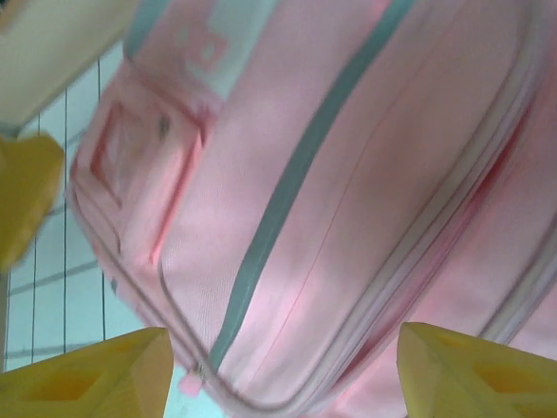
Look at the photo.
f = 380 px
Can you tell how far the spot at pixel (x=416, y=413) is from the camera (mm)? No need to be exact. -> The spot at pixel (x=416, y=413) sits 83 mm from the camera.
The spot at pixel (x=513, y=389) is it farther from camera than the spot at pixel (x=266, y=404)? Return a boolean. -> False
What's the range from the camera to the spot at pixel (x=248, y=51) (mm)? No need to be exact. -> The spot at pixel (x=248, y=51) has a depth from the camera of 230 mm.
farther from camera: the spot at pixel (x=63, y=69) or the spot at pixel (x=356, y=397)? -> Between the spot at pixel (x=63, y=69) and the spot at pixel (x=356, y=397), the one lying at greater depth is the spot at pixel (x=63, y=69).
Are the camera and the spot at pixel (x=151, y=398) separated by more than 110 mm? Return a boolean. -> False
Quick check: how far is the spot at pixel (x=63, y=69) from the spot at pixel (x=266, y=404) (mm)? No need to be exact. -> From the spot at pixel (x=63, y=69) to the spot at pixel (x=266, y=404) it is 634 mm.
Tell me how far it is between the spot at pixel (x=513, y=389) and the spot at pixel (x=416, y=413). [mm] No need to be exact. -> The real-world distance between the spot at pixel (x=513, y=389) and the spot at pixel (x=416, y=413) is approximately 22 mm.
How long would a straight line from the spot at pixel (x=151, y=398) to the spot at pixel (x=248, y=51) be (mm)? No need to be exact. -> The segment joining the spot at pixel (x=151, y=398) and the spot at pixel (x=248, y=51) has a length of 204 mm.
